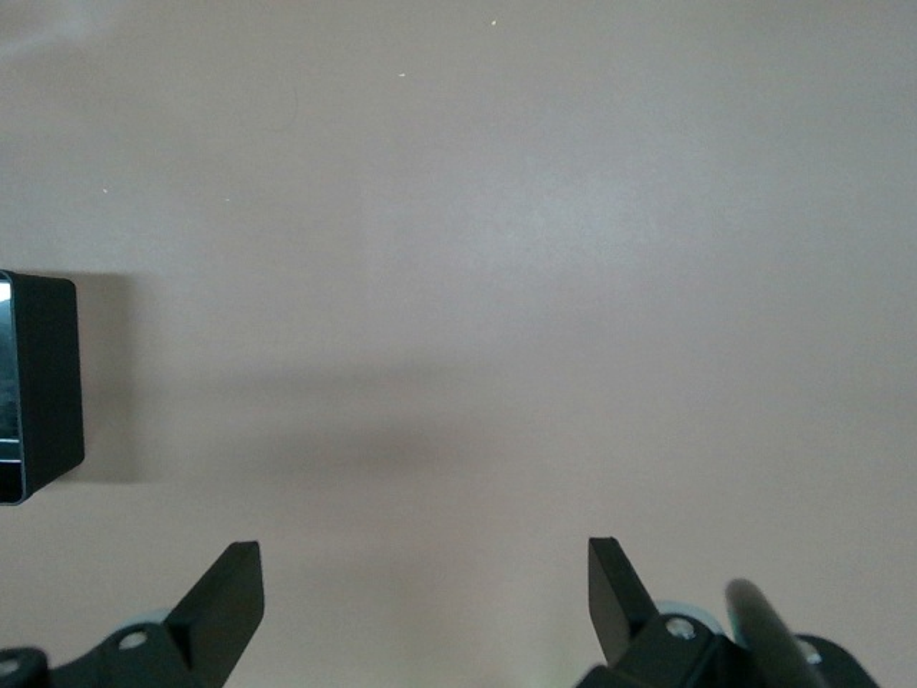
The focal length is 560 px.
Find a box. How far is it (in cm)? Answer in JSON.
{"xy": [36, 389], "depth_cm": 57.1}
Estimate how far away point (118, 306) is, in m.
0.65
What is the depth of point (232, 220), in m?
0.63
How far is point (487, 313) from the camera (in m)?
0.64
